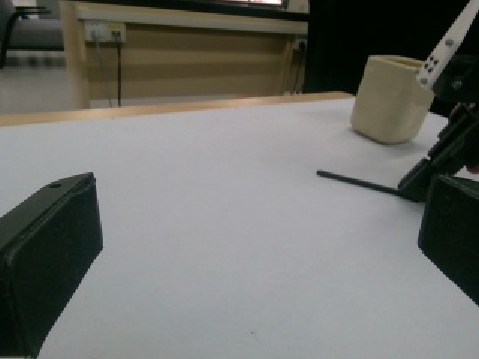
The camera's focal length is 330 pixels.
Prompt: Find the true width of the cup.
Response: 94 millimeters

